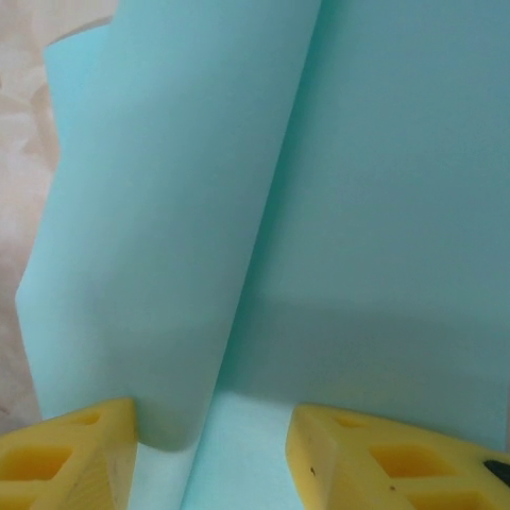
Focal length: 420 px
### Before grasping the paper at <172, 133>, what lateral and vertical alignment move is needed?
9 millimeters to the left; 60 millimeters up.

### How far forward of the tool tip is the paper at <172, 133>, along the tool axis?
12 millimeters.

